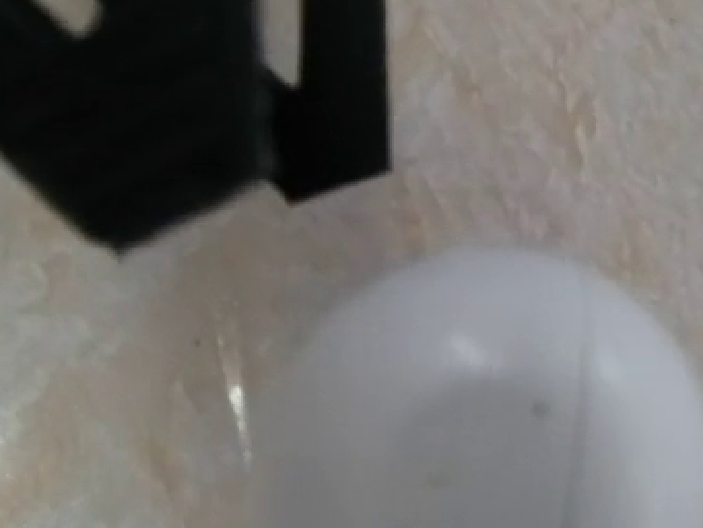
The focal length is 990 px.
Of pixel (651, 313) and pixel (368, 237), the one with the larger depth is pixel (651, 313).
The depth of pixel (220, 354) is 321 millimetres.
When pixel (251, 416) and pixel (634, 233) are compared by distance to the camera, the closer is pixel (251, 416).
